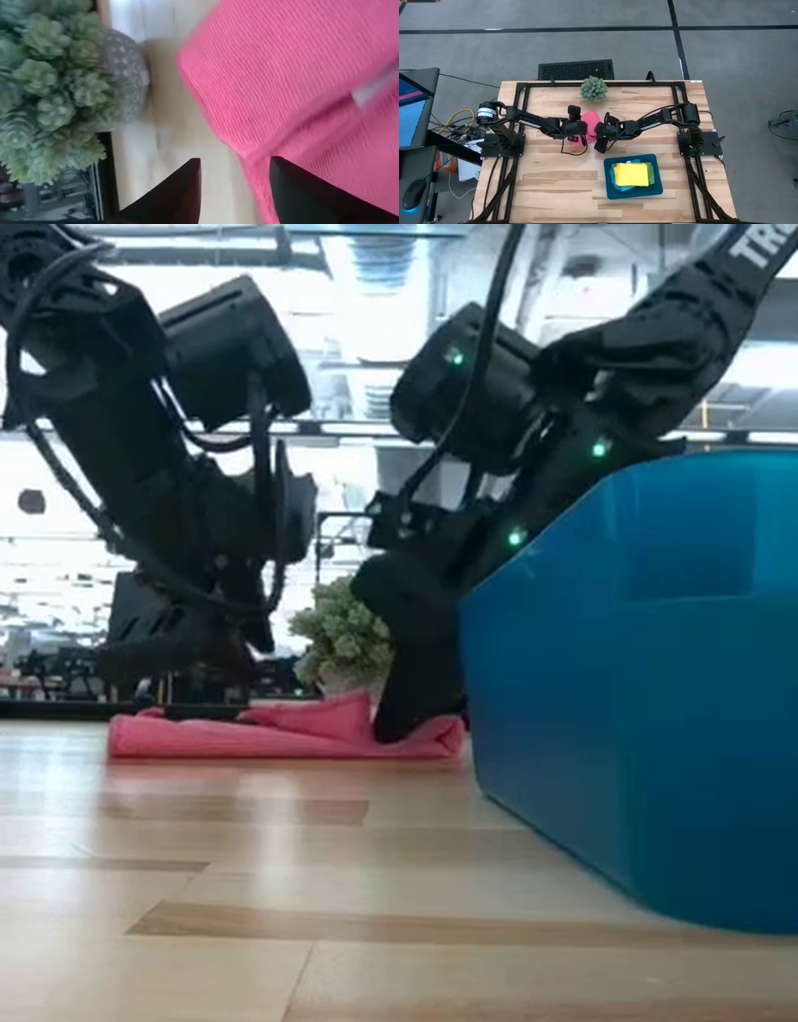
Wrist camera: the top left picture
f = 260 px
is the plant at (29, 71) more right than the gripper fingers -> No
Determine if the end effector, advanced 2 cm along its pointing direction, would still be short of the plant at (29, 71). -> Yes
